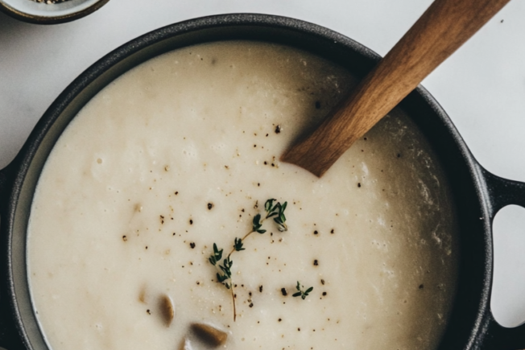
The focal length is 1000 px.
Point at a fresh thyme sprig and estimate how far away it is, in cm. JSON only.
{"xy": [239, 244], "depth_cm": 45.2}
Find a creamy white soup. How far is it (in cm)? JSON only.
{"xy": [284, 279], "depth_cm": 46.1}
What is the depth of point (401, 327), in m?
0.474
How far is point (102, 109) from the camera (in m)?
0.459
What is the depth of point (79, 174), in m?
0.459
